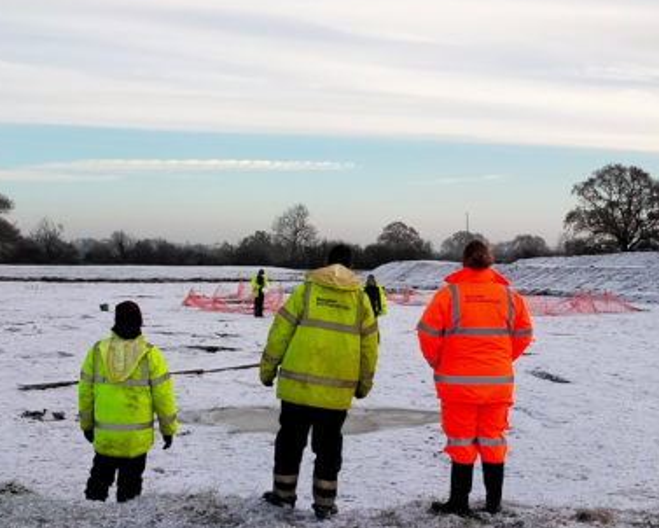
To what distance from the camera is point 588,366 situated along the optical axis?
1258cm

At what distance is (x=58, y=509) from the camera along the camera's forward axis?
4721mm

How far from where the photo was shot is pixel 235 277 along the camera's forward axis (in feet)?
190

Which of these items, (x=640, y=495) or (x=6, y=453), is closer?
(x=640, y=495)

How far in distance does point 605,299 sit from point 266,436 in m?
24.1

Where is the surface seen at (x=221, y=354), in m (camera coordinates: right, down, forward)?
(-2.08, 1.74, 13.74)

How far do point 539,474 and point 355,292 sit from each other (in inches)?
102

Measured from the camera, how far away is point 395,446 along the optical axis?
23.1 feet

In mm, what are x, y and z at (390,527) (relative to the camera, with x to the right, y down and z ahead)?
(401, 1727, 4643)

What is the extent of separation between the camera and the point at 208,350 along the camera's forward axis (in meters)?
14.2

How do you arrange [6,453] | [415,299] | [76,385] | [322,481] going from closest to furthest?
[322,481] → [6,453] → [76,385] → [415,299]

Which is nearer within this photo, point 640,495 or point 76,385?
point 640,495

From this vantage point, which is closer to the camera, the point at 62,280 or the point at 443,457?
the point at 443,457

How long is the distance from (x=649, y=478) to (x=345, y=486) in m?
2.54

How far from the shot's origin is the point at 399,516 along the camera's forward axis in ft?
15.9

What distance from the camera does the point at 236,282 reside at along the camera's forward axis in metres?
52.4

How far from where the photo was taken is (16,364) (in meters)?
11.8

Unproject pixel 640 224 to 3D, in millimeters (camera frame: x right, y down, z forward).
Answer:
(30351, -3741, 71557)

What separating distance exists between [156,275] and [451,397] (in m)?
55.6

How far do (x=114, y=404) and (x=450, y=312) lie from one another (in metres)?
2.34

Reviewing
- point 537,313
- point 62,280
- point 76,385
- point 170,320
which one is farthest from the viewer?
point 62,280

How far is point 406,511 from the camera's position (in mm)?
4974

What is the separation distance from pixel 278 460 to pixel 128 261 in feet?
250
